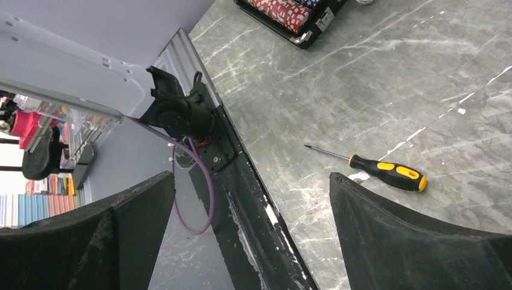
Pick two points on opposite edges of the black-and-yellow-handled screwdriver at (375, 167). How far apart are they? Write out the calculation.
Physical size ≈ 16.0 cm
Edges: (304, 144), (426, 185)
Apparent size = √((426 - 304)² + (185 - 144)²) = 129 px
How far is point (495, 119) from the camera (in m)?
0.266
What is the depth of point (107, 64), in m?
0.333
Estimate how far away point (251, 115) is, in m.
0.458
